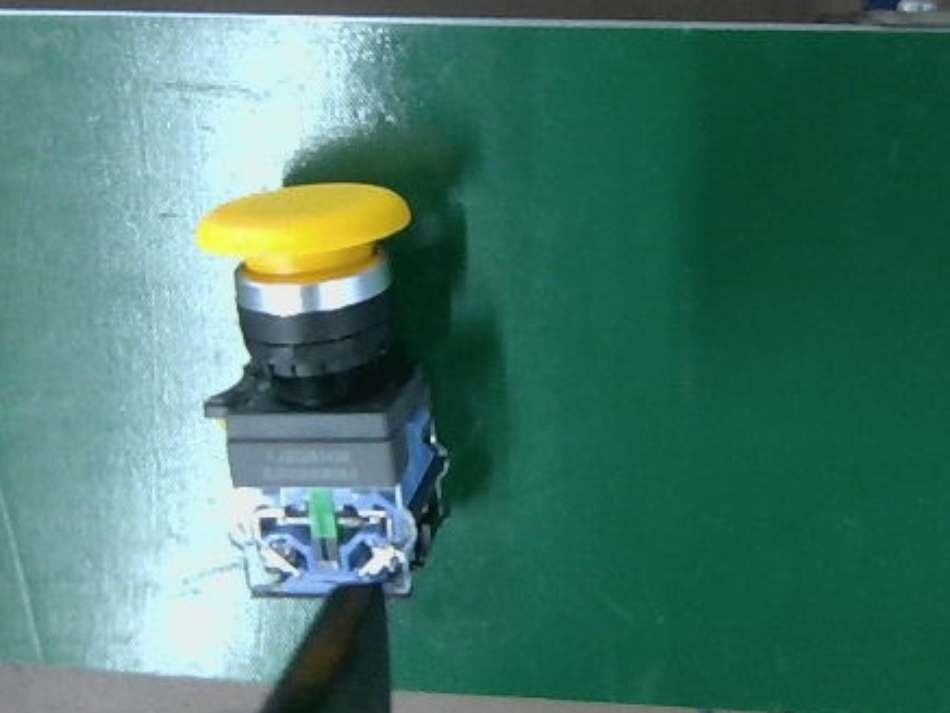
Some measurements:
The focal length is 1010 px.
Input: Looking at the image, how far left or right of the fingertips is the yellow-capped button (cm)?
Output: 6.6 centimeters to the left
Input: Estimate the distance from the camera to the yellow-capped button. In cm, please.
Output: 18.5 centimeters
